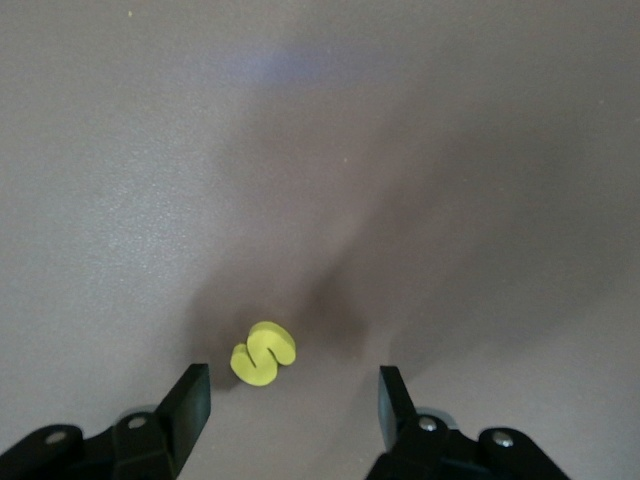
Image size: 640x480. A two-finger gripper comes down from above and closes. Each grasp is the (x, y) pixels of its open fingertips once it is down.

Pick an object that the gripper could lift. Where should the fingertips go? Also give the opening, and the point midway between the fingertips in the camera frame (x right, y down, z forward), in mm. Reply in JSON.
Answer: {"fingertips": [[225, 318], [300, 383]], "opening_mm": 41, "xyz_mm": [-24, 45, 157]}

